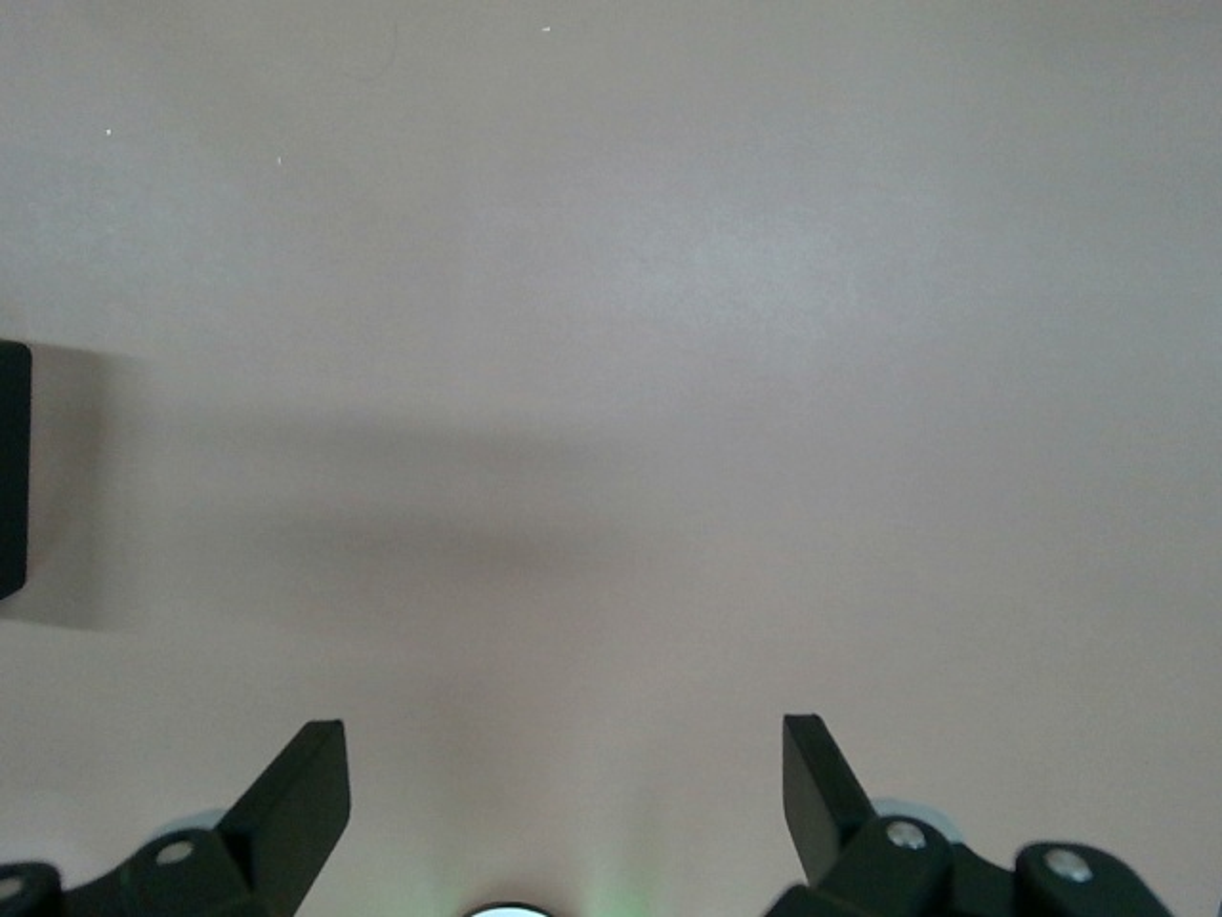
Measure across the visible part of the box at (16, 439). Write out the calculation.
Actual span ≈ 22.0 cm
Endpoints: (16, 342), (16, 591)
Span in the image = 591 - 342 = 249 px
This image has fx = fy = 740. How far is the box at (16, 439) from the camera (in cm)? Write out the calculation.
Distance = focal length · actual span / span in the image = 740 · 22.0 / 249 = 65.4 cm
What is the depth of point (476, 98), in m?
0.59
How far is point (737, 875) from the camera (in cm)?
70.2
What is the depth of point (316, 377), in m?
0.62
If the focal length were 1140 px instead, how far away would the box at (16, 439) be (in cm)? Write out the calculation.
Distance = focal length · actual span / span in the image = 1140 · 22.0 / 249 = 100.7 cm
